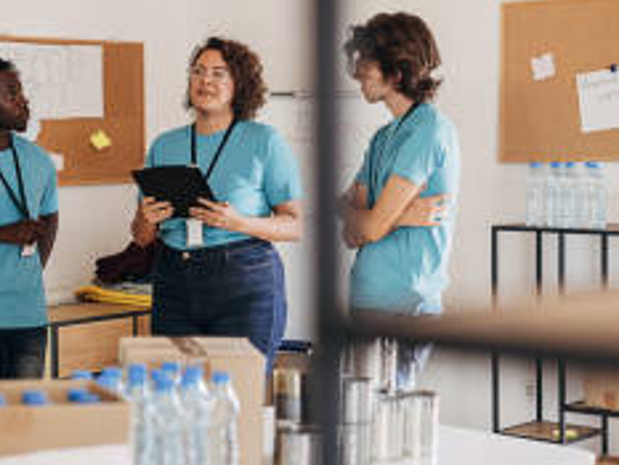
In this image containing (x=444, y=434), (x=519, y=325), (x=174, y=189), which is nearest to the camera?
(x=519, y=325)

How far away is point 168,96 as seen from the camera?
6059 mm

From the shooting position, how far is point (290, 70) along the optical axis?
5867mm

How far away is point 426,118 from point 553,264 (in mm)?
1775

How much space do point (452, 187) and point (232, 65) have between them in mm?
816

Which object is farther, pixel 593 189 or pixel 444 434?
pixel 593 189

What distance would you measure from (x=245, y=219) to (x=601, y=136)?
174 centimetres

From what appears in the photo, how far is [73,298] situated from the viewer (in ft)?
18.4

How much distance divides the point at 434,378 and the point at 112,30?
207cm

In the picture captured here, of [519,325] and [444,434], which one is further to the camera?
[444,434]

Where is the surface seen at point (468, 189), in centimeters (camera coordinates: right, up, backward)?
(64, 17, -531)

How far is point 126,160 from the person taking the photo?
584cm

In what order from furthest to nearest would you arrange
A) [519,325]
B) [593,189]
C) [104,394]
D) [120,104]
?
[120,104] > [593,189] > [104,394] > [519,325]

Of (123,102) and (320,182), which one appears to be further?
(123,102)

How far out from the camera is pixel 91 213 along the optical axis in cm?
571

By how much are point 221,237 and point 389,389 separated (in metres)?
1.11

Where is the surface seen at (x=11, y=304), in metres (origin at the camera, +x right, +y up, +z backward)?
(-0.87, -0.21, -3.78)

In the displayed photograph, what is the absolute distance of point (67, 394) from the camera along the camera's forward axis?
6.66ft

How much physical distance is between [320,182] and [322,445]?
22cm

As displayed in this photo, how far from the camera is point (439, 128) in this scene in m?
3.50

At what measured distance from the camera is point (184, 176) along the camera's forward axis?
3.79 metres

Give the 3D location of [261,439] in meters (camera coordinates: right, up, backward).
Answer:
(-0.09, -0.40, -2.53)

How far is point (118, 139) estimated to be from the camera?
580 centimetres
